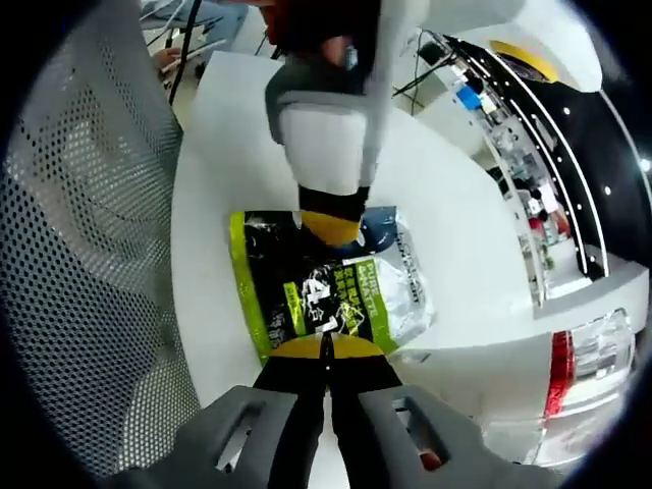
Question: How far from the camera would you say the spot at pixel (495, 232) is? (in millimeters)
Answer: It's about 440 millimeters away.

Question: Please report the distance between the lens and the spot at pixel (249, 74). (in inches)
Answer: Estimated at 6.9 inches.

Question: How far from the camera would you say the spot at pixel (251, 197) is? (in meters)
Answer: 0.135 meters from the camera.

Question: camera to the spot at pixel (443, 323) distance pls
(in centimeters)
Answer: About 19.7 centimeters from the camera.

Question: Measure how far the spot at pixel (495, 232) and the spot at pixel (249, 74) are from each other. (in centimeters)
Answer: That's roughly 61.2 centimeters.

